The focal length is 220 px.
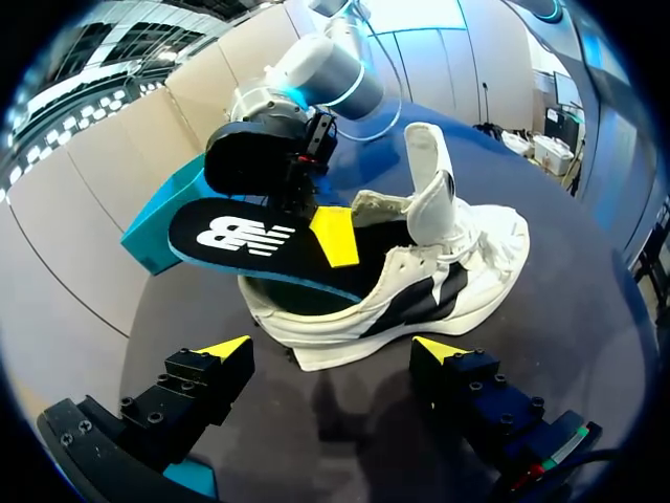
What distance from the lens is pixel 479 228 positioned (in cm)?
14.2

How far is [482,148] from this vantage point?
0.365 meters

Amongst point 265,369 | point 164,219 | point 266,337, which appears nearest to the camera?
point 265,369

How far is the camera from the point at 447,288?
0.150 metres

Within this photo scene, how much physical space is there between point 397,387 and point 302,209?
0.174 meters

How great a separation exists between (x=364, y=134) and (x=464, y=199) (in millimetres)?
394

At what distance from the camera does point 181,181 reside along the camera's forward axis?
629 mm

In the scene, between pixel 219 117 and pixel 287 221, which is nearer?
pixel 287 221

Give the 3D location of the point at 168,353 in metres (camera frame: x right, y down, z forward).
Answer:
(-0.276, 0.162, 0.268)

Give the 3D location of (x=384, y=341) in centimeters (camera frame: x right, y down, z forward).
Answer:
(4.7, 7.6, 18.7)

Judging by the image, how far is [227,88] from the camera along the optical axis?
5.450 feet

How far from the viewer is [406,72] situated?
1.448m

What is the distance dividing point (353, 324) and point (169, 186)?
0.776 metres

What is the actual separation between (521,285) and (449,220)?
0.534ft

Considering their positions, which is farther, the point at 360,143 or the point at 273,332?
the point at 360,143

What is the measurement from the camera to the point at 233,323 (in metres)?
0.271

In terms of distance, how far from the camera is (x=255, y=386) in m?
0.204

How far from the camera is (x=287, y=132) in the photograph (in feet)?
0.576

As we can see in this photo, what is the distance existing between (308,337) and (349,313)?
0.040m

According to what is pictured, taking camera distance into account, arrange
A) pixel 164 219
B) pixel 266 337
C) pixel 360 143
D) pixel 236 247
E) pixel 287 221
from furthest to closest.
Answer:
pixel 360 143 → pixel 164 219 → pixel 266 337 → pixel 287 221 → pixel 236 247

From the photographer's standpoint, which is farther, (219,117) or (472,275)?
(219,117)

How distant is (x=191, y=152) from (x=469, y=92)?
3.311 m

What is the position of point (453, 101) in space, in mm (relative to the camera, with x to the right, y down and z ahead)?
(1233, -1589, 1595)
